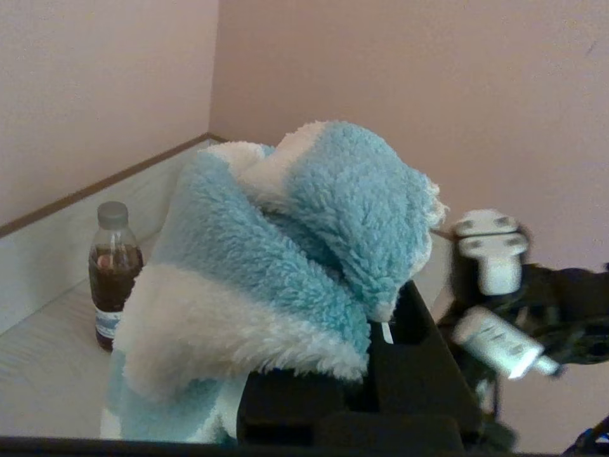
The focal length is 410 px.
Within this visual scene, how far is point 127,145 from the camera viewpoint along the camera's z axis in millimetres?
682

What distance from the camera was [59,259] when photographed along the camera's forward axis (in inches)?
23.90

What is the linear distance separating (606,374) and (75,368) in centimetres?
86.0

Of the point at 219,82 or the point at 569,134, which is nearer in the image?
the point at 569,134

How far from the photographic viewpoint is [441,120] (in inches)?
26.07

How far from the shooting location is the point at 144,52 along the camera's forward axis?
63.2 centimetres

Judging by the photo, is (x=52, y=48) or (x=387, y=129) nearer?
(x=52, y=48)

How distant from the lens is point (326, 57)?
69.3 cm

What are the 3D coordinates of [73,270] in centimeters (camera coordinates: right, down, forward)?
(-36.2, 6.6, 63.8)

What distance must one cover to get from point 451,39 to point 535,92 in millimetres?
141

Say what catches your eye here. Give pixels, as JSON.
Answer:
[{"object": "cloth", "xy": [273, 266]}]

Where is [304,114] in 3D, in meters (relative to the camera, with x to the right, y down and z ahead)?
(0.001, -0.207, 0.754)

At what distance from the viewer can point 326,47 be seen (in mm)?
685

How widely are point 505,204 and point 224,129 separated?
546 mm

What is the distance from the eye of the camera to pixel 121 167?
2.263 feet

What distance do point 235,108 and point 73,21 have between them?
1.114 ft

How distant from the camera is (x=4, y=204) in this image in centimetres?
52.6

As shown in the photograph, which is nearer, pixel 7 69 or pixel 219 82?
pixel 7 69
